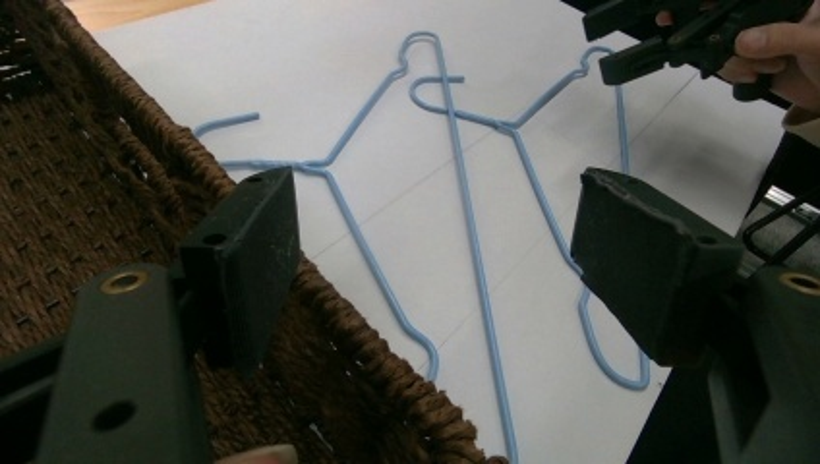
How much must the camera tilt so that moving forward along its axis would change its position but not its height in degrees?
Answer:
52
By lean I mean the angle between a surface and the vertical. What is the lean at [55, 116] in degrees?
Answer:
88
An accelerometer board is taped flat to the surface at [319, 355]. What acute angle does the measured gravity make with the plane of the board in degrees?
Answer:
8
